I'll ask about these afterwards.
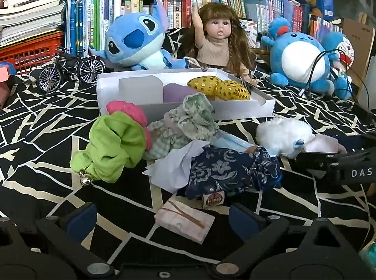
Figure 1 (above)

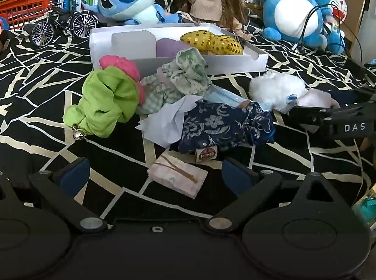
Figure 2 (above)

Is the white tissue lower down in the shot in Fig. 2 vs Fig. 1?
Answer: no
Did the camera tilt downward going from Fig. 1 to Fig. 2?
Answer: yes
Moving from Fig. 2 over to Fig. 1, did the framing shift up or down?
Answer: up
